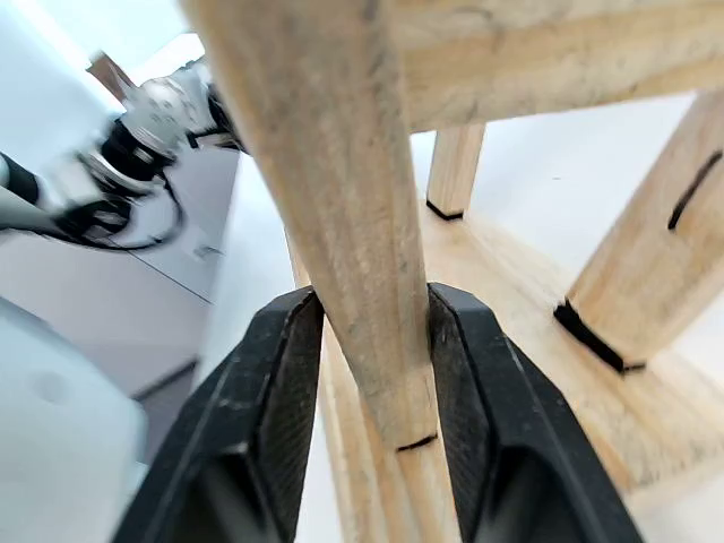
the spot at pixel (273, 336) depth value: 7.1 cm
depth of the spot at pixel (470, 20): 5.4 cm
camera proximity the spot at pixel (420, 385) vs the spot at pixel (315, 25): the spot at pixel (315, 25)
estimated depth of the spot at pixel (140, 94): 30.4 cm
